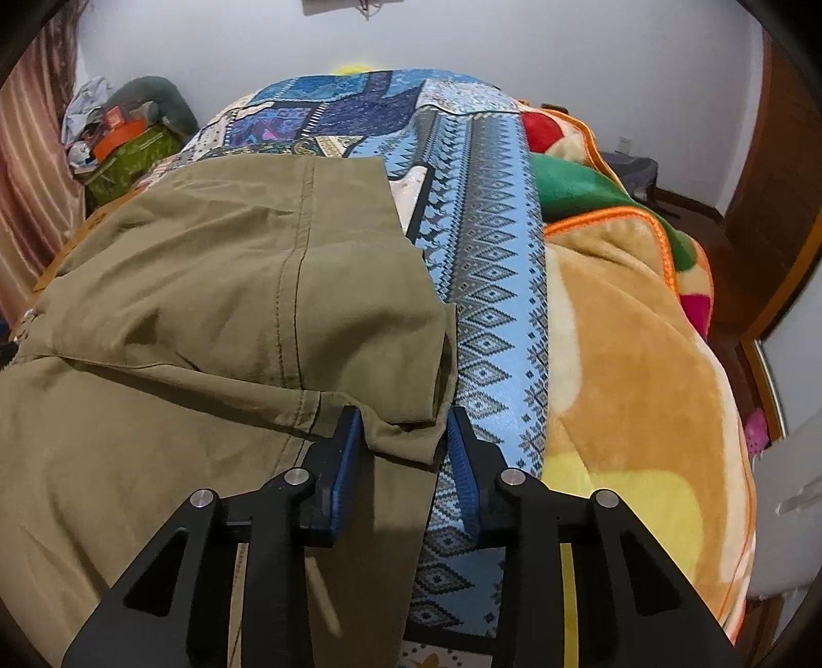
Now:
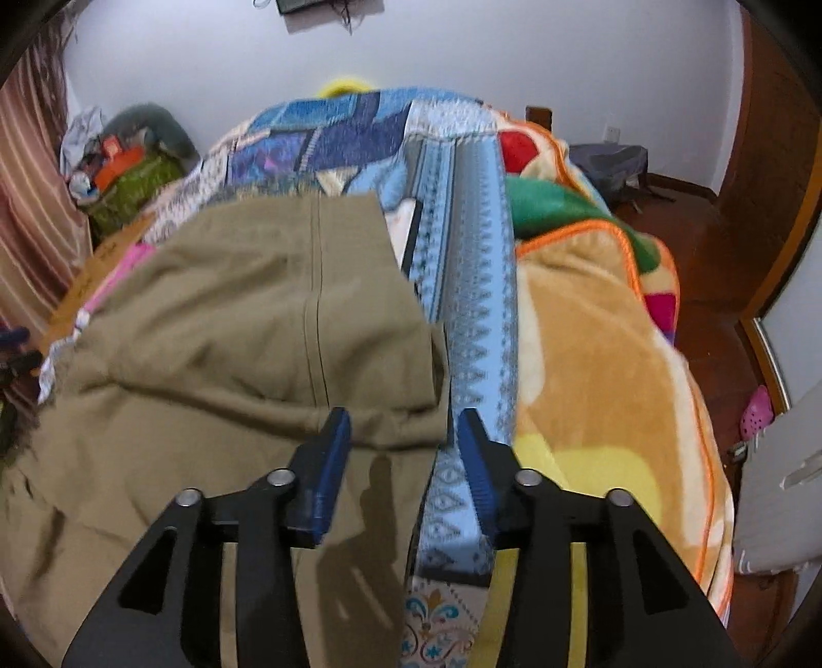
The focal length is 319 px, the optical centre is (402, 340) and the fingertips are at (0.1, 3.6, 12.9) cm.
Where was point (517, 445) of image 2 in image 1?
[548, 466]
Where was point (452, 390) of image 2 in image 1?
[460, 390]
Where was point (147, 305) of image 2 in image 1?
[101, 262]
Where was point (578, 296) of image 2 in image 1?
[616, 287]
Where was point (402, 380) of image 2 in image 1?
[404, 370]
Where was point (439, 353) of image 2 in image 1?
[449, 339]
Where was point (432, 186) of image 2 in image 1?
[445, 155]
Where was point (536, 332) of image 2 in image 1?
[570, 325]
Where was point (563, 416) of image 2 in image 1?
[603, 432]
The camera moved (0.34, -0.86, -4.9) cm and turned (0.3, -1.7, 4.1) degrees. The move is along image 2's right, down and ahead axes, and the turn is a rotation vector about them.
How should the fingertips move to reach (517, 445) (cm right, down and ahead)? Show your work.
Same point in image 1: (548, 466)
Lens distortion: too large to triangulate
Depth by eye: about 15.7 cm
Right of the camera: about 6.2 cm
Down from the camera: about 5.6 cm
From the fingertips = (right, down, depth) - fingertips = (6.2, 5.6, 15.7) - (0.1, 3.6, 12.9) = (6.1, 2.0, 2.8) cm
Would the fingertips close on that exact spot? no
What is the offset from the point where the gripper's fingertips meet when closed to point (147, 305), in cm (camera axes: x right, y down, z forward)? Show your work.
Same point in image 1: (101, 262)
Lens distortion: too large to triangulate
Depth by eye: about 18.5 cm
Right of the camera: about -19.6 cm
Down from the camera: about -2.7 cm
From the fingertips = (right, down, depth) - fingertips = (-19.6, -2.7, 18.5) - (0.1, 3.6, 12.9) = (-19.7, -6.3, 5.6) cm
Would the fingertips close on that exact spot? no
